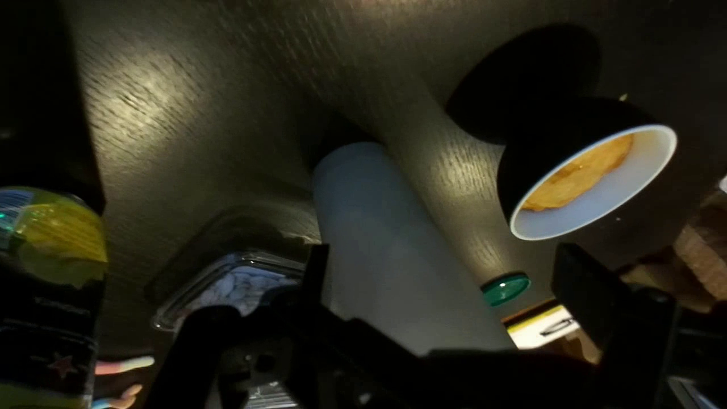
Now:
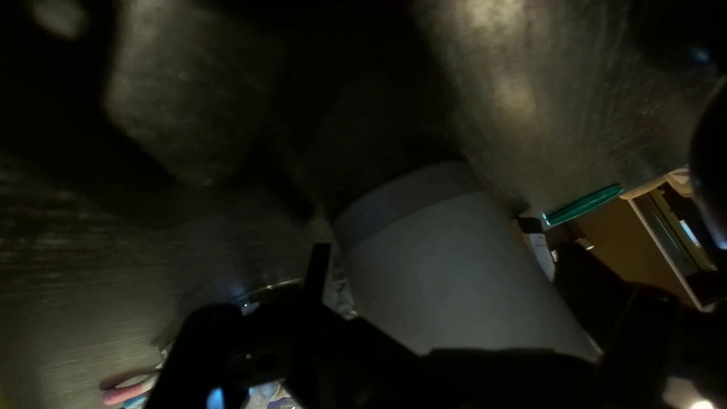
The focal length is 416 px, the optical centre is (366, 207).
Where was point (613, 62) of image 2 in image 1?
[437, 121]
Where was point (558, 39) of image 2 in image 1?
[400, 98]
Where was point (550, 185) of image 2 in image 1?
[450, 234]
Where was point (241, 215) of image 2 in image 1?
[260, 156]
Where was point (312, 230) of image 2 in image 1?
[290, 193]
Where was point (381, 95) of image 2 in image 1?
[327, 101]
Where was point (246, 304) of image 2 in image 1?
[237, 261]
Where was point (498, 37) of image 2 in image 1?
[371, 88]
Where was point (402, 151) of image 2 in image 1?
[338, 143]
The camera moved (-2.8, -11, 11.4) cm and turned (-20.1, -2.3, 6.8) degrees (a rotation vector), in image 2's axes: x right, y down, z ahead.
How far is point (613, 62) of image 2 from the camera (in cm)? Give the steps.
Match in image 1: (437, 121)
Lens distortion: small
With the camera's turn undone = (437, 121) rotated by (20.1, 2.3, -6.8) degrees = (445, -63)
Parallax in x = 445 - 613 = -168 px
Pixels from centre = 445 - 366 = 79 px
Depth = (focal length * move right - pixels from centre * move ahead) / parallax = (416 * (-2.8) - 79 * 11.4) / (-168) = (-1164.8 - 900.6) / (-168) = -2065.4 / (-168) = 12.3 cm
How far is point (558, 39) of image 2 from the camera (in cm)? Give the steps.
Match in image 1: (400, 98)
Lens distortion: small
With the camera's turn undone = (400, 98) rotated by (20.1, 2.3, -6.8) degrees = (399, -88)
Parallax in x = 399 - 558 = -159 px
Pixels from centre = 399 - 366 = 33 px
Depth = (focal length * move right - pixels from centre * move ahead) / parallax = (416 * (-2.8) - 33 * 11.4) / (-159) = (-1164.8 - 376.2) / (-159) = -1541 / (-159) = 9.7 cm
